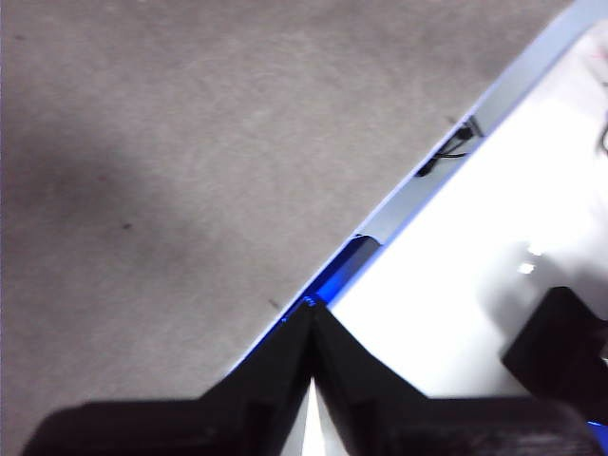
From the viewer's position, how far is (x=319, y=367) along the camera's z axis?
0.106 metres

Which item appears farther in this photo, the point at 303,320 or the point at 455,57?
the point at 455,57

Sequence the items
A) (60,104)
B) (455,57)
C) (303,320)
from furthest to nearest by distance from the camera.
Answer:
(455,57), (60,104), (303,320)

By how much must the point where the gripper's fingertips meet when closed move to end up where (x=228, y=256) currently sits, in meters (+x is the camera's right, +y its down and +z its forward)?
(-0.058, -0.010, 0.172)

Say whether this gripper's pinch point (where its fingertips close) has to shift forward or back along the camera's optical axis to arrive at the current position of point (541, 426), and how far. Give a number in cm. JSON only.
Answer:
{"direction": "back", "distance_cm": 7.1}

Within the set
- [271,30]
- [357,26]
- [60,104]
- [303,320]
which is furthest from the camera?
[357,26]

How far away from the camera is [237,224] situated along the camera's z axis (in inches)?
11.88

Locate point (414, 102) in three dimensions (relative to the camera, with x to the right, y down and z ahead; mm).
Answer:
(88, -108, 368)

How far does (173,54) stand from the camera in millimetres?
316

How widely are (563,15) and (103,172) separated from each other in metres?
0.467

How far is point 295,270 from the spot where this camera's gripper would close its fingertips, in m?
0.184

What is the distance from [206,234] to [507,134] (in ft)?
0.922

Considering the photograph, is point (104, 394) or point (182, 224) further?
point (182, 224)

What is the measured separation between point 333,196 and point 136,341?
0.551 ft

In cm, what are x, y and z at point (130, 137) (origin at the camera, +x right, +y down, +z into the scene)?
(-12.3, -6.2, 29.5)

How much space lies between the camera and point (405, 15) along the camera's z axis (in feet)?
1.261

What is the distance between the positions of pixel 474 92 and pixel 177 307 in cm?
31.0

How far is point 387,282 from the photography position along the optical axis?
0.324 meters

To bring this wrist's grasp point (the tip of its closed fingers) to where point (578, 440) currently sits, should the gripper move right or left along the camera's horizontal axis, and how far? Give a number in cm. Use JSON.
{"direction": "right", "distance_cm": 3.1}

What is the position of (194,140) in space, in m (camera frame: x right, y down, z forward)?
(-0.083, -0.063, 0.307)

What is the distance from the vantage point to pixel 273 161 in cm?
32.0

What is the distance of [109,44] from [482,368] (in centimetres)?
36.1

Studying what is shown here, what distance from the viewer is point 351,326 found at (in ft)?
1.013

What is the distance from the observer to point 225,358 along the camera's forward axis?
27.9 cm

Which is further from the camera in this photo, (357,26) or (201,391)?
(357,26)

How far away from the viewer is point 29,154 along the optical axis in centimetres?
27.6

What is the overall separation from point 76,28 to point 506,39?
1.212 feet
